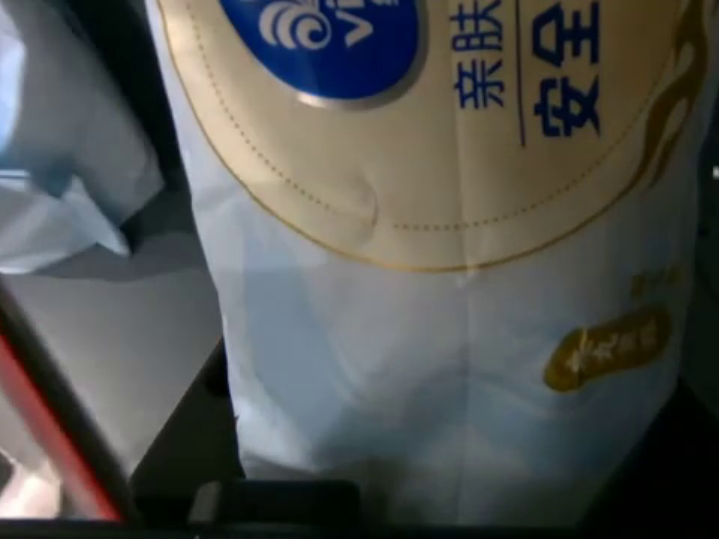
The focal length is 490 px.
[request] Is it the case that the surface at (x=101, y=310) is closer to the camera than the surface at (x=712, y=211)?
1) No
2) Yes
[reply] 2
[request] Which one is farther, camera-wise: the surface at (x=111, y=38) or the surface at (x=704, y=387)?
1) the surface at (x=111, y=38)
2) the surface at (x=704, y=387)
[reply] 2
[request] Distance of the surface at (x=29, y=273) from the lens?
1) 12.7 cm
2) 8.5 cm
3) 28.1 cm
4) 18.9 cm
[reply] 4
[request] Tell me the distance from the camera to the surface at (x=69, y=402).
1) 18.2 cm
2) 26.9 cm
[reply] 1
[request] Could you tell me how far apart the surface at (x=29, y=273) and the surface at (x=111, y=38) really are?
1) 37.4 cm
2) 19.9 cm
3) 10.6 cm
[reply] 3
